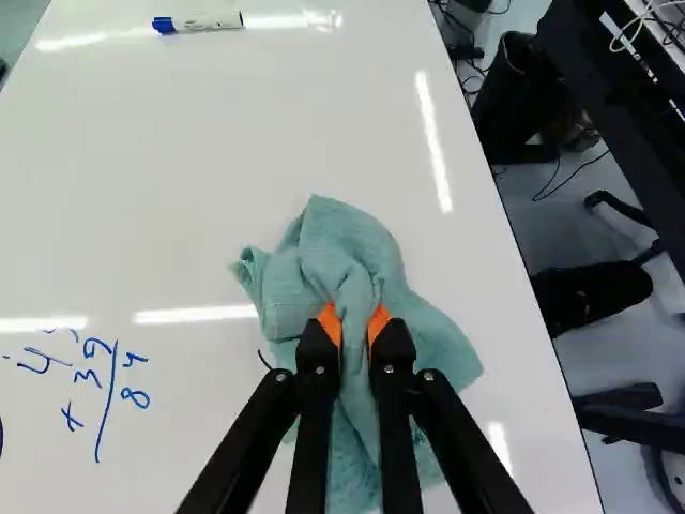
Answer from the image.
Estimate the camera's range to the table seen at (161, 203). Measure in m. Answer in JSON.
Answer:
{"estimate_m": 0.256}
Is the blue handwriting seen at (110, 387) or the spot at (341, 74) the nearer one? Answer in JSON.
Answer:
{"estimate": "blue handwriting seen at (110, 387)"}
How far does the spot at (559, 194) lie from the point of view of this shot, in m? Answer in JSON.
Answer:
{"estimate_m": 1.216}
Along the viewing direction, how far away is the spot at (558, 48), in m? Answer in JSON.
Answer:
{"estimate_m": 0.603}
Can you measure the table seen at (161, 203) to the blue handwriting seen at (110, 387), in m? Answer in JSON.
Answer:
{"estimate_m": 0.170}
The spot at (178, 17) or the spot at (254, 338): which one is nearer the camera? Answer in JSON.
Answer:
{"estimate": "spot at (254, 338)"}
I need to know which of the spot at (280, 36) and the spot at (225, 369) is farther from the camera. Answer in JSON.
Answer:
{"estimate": "spot at (280, 36)"}
